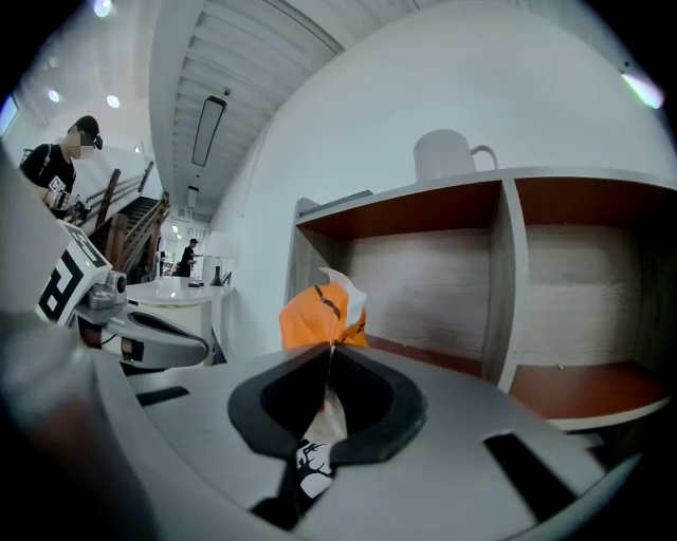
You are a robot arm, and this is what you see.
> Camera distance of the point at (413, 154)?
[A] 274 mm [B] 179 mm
A
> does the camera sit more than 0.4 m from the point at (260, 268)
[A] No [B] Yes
B
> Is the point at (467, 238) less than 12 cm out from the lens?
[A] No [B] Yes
A
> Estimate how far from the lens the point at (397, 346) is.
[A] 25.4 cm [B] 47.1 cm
A
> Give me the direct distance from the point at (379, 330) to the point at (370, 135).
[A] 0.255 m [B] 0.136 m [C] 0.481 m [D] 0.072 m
C
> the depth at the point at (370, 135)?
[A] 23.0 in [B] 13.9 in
B
